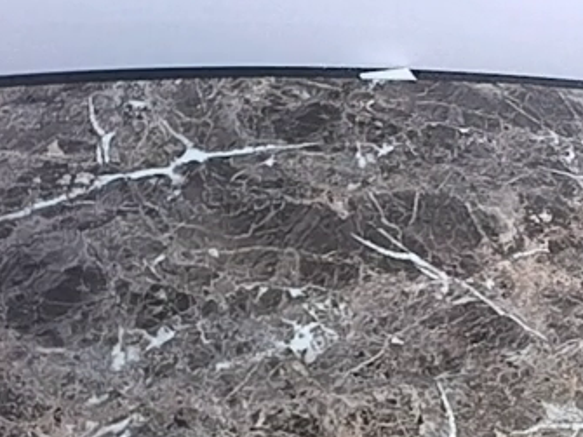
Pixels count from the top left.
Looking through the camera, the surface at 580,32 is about 62 cm away.
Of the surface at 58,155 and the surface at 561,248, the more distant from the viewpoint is the surface at 561,248.
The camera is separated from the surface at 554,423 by 38 cm.
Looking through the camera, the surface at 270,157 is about 46 cm away.
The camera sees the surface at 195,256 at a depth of 39 cm.
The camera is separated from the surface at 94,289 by 36 cm.
